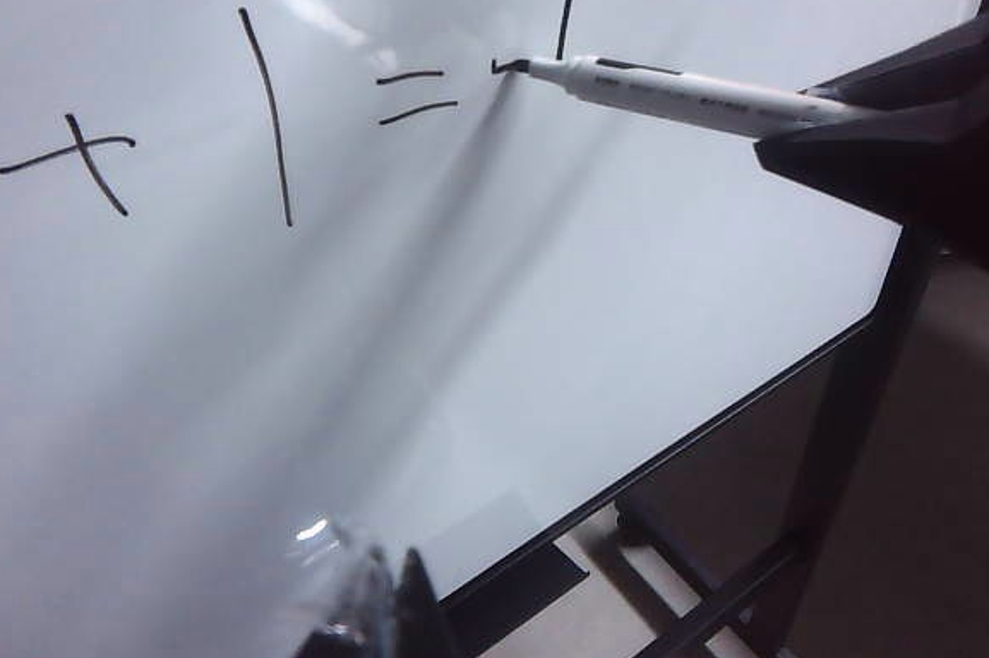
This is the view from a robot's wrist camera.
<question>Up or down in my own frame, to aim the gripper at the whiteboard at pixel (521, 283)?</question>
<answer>down</answer>
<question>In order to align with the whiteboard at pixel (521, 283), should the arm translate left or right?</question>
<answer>right</answer>
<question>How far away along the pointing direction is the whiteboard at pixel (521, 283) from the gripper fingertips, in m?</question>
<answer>roughly 0.229m</answer>
